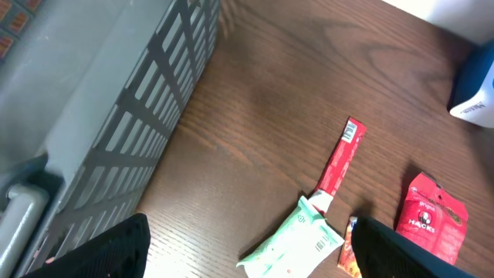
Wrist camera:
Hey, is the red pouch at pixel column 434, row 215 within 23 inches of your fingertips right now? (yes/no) Yes.
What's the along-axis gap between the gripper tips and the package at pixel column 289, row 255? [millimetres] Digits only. 158
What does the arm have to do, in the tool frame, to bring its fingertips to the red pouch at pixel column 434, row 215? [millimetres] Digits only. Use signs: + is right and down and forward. [254, 169, 188]
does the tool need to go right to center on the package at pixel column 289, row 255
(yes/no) Yes.
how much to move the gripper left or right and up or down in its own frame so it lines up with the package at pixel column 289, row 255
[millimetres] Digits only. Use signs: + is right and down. [54, 211]
